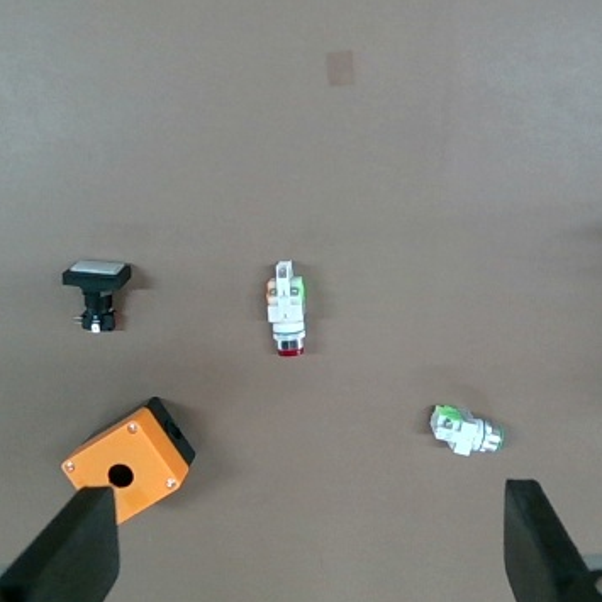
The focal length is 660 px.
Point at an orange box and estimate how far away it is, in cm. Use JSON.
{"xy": [141, 455], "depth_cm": 55.1}
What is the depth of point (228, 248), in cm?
59.8
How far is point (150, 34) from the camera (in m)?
0.573
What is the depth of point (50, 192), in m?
0.589
